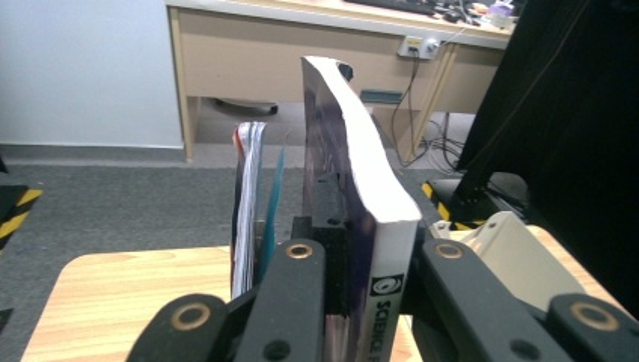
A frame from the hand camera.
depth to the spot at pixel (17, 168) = 137.8 cm
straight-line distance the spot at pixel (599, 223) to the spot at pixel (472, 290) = 157.2 cm
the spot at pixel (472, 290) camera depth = 6.0 cm
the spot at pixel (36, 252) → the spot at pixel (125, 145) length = 56.6 cm
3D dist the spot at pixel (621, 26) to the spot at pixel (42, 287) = 211.5 cm
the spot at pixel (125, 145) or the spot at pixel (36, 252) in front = the spot at pixel (36, 252)
